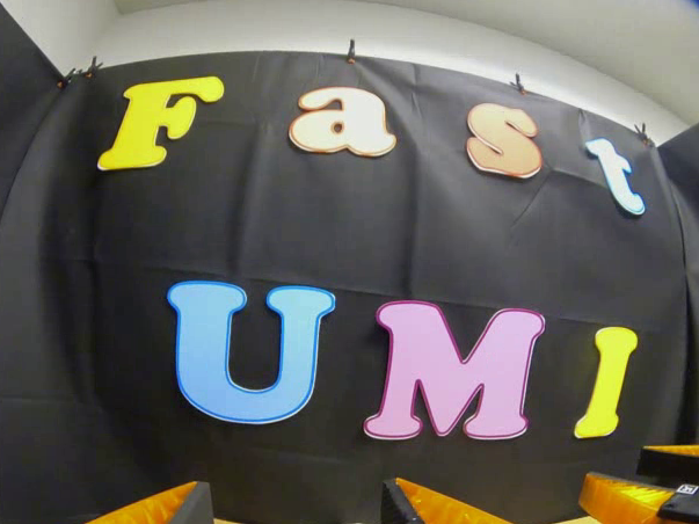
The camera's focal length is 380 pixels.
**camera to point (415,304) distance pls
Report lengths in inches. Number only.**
28.1

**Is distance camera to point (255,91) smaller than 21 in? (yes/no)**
no

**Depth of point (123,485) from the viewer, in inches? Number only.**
24.5

